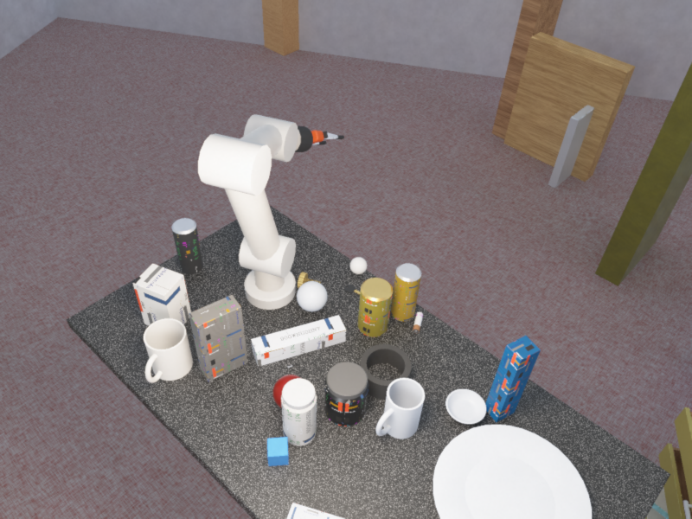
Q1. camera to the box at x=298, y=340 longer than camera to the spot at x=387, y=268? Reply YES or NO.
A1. NO.

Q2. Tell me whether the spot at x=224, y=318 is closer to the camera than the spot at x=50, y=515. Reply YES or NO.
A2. YES.

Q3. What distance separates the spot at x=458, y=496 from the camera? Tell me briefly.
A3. Maybe 106 centimetres.

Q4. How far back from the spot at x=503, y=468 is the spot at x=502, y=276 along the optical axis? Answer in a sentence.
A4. It's 163 centimetres farther away.

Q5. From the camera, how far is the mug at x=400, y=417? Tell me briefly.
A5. About 109 centimetres.

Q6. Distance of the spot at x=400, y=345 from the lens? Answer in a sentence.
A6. The spot at x=400, y=345 sits about 130 centimetres away.

